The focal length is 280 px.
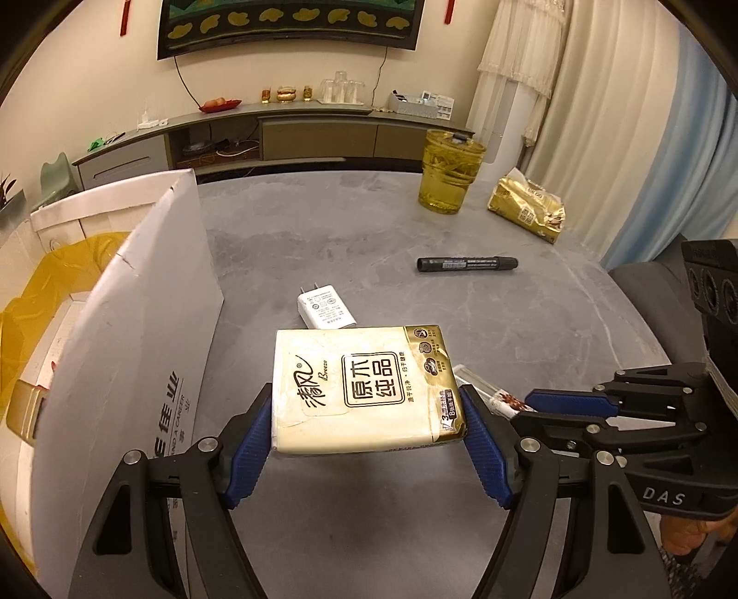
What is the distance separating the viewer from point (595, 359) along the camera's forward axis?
0.239m

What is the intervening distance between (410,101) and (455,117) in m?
0.401

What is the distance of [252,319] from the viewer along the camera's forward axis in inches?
8.65

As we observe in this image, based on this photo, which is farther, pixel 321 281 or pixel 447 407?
pixel 321 281

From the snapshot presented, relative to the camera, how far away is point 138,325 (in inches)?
3.66

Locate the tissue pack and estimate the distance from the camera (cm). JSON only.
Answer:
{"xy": [362, 390], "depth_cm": 10.4}

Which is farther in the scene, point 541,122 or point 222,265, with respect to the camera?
point 541,122

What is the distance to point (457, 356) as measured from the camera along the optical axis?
0.725ft

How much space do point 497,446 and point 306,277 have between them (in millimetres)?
222

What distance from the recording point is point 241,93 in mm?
1122

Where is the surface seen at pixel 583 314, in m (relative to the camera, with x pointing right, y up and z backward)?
(0.273, -0.003, -0.286)

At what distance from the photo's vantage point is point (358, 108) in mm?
1142

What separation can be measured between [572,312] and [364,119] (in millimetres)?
1347

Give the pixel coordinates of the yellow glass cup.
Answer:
(450, 173)

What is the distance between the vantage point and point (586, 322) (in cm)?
27.7

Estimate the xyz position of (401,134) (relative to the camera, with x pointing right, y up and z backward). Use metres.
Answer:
(0.169, 0.938, -1.274)

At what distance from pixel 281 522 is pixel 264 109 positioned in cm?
150.2

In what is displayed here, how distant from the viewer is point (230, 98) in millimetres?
1119

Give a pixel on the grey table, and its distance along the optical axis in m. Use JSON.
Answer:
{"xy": [369, 221], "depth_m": 0.341}
